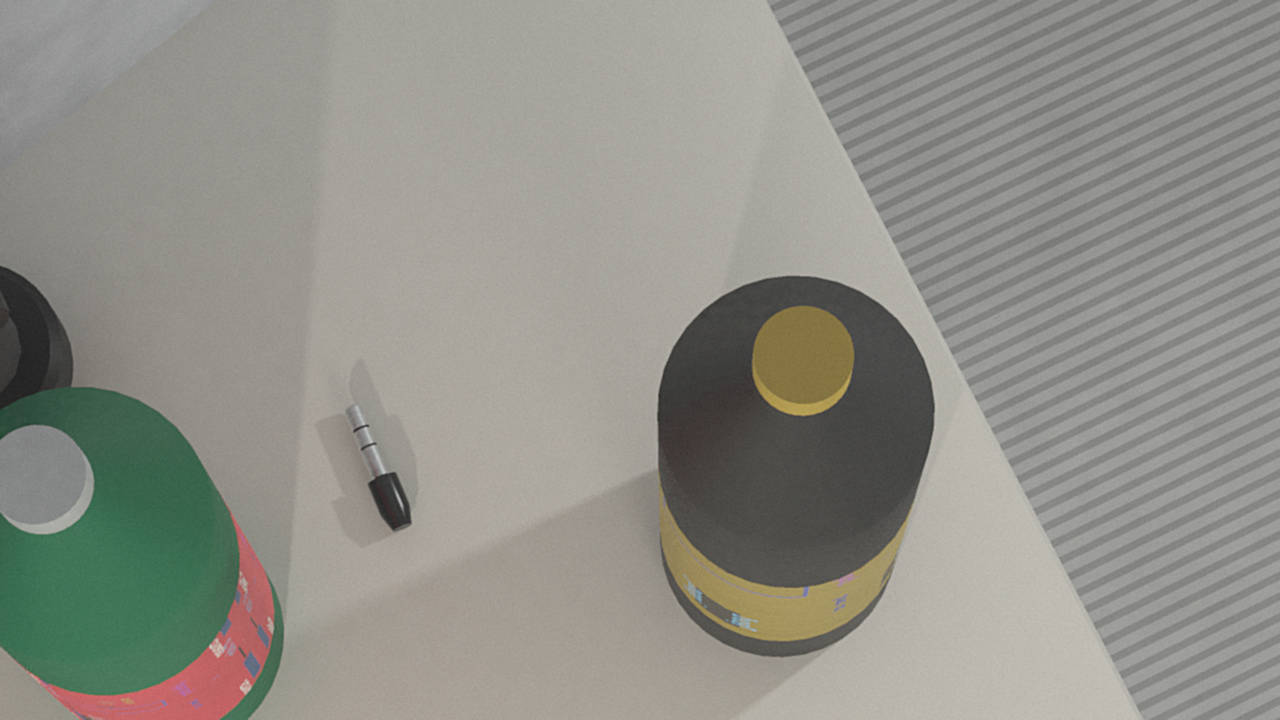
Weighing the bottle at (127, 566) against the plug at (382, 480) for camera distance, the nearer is the bottle.
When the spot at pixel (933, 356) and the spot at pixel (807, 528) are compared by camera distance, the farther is the spot at pixel (933, 356).
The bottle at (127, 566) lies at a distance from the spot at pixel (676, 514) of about 0.2 meters.
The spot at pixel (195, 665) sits 1.3 meters from the camera.
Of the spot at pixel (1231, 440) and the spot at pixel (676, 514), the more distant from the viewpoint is the spot at pixel (1231, 440).
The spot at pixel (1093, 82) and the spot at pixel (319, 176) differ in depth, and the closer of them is the spot at pixel (319, 176).
